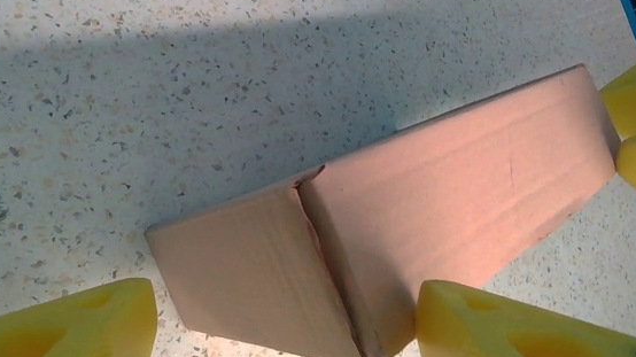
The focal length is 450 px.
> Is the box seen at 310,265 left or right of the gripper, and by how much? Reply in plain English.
Laterally, the box seen at 310,265 lies away from the gripper tips by 5 millimeters right.
